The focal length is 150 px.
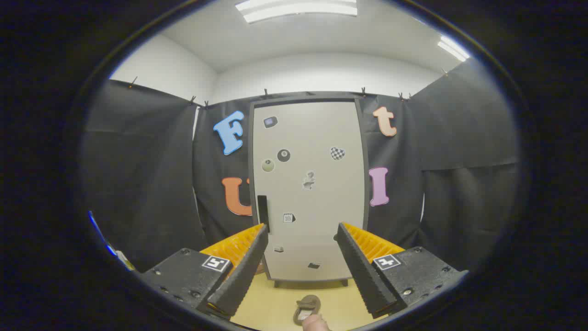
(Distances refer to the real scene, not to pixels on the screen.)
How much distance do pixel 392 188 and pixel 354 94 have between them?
37.53 inches

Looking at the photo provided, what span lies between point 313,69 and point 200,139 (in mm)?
1390

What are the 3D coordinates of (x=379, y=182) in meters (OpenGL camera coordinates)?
(0.613, -0.094, -1.027)

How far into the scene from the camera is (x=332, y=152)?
1.470ft

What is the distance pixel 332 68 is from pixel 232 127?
1266mm

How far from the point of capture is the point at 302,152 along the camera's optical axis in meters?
0.46

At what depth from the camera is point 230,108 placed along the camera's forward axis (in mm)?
1089

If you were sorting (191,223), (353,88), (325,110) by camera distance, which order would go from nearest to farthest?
(325,110), (191,223), (353,88)

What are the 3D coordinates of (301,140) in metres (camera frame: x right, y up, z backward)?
(0.010, 0.110, -0.462)

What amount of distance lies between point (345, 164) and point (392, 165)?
0.84 metres

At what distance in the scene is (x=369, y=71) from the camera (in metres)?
1.17

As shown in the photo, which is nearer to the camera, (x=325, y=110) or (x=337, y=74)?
(x=325, y=110)

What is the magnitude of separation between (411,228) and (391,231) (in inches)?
7.98

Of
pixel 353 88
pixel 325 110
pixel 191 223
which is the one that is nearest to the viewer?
pixel 325 110

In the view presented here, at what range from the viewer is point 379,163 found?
1041mm

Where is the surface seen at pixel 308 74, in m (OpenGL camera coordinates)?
(0.101, 1.162, -1.266)

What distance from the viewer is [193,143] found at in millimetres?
1048

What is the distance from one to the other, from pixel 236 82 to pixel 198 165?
3.956 ft

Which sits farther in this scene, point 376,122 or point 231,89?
point 231,89

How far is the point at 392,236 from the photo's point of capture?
1.00 meters

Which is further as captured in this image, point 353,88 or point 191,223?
point 353,88

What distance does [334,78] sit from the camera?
3.984ft

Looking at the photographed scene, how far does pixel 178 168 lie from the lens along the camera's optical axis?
872 millimetres
